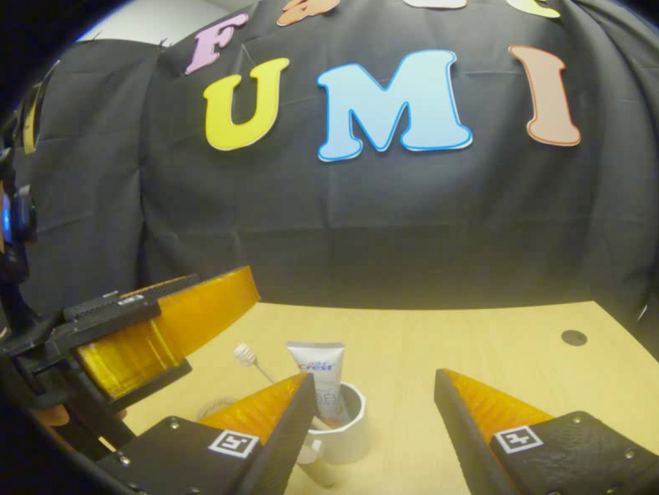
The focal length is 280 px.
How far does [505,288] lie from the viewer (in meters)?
0.501

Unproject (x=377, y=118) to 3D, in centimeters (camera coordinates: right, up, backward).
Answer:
(9.2, 31.8, -51.6)

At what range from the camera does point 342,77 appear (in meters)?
0.524

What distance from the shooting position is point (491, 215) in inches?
18.64

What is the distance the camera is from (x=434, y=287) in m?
0.567

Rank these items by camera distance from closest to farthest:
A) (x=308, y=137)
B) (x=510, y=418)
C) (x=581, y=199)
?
(x=510, y=418) → (x=581, y=199) → (x=308, y=137)

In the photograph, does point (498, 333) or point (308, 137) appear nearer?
point (498, 333)

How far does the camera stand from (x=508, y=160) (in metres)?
0.423

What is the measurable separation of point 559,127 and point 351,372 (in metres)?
0.650

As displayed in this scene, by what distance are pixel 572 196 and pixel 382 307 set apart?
21.08 inches

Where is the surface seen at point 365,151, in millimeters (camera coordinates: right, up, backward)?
(71, 238, -549)

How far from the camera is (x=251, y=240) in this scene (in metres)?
0.742

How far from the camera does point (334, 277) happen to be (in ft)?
2.171

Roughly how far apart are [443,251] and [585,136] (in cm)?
45.4

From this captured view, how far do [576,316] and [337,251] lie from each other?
561 millimetres

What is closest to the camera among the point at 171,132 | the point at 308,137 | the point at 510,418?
the point at 510,418

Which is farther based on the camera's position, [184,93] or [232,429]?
[184,93]

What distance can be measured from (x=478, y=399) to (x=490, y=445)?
3.8 cm

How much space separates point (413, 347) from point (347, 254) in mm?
304

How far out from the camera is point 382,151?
0.534m

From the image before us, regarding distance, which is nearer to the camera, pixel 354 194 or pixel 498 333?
pixel 498 333

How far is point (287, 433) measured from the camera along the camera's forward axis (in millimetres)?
82

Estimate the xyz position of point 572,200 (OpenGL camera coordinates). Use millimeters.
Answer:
(495, 123, -385)
